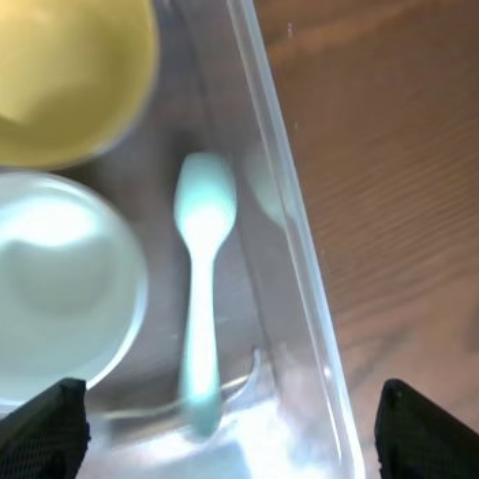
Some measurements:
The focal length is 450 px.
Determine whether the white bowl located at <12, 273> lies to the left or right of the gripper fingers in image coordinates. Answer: left
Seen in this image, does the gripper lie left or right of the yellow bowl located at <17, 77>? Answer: right
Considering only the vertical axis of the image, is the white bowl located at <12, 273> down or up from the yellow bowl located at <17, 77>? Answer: down
